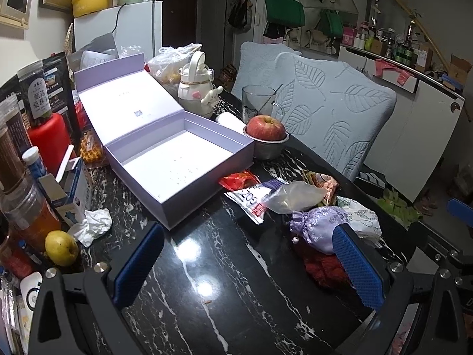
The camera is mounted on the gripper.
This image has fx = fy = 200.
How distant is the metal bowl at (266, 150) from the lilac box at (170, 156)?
0.205 m.
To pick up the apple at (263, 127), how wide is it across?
0.077 m.
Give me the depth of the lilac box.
0.420 m.
